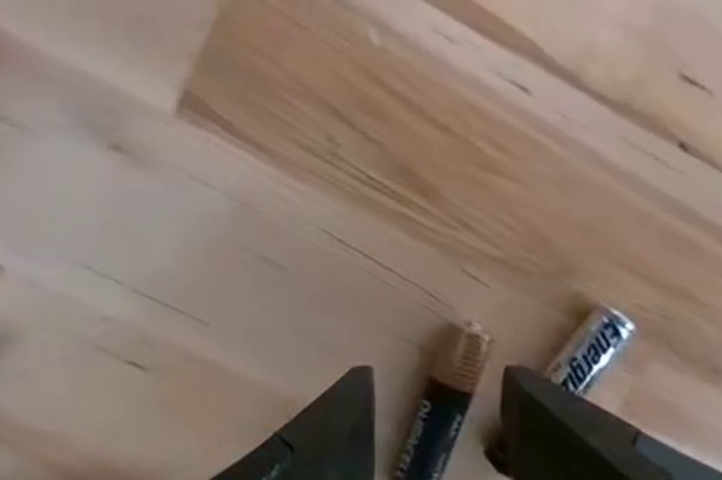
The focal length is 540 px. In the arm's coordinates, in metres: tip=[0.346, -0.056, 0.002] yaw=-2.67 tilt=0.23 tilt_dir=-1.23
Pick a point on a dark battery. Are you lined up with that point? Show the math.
Dark battery: pixel (436, 443)
Going straight down, the gripper lands at: (442, 376)
Error right in the image ~ -0.001 m
Error up in the image ~ -0.015 m
Image right, in the arm's axes = (cos(yaw), sin(yaw)) = (cos(-2.67), sin(-2.67)) = (-0.891, -0.454)
Image up, in the arm's axes = (-sin(yaw), cos(yaw)) = (0.454, -0.891)
Move = error right * image right + error up * image up = -0.001 * (-0.891, -0.454) + (-0.015) * (0.454, -0.891) = (-0.006, 0.014) m
New position = tip + move = (0.346, -0.056) + (-0.006, 0.014) = (0.340, -0.042) m
Distance to move = sqrt((-0.006)**2 + 0.014**2) = 0.015 m
Lined up (within 0.02 m)? 0.015 < 0.02, so yes
